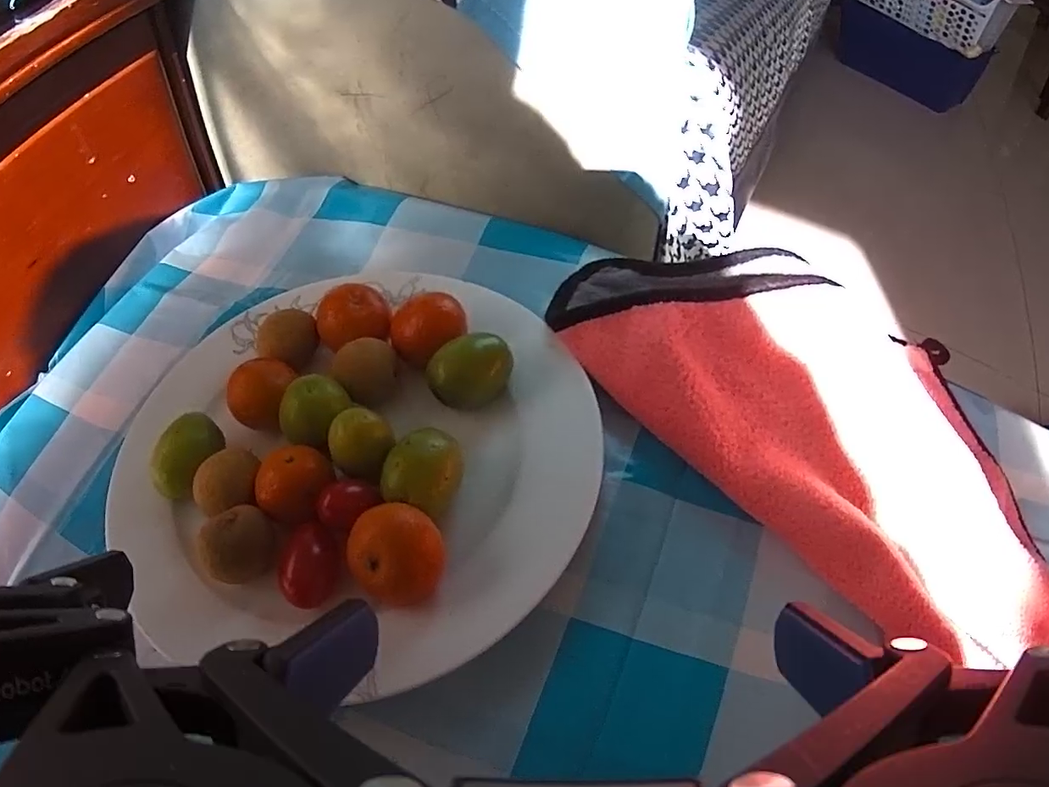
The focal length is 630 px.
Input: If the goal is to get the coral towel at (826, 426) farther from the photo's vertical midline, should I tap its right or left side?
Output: left
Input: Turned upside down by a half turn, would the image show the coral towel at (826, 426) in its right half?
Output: no
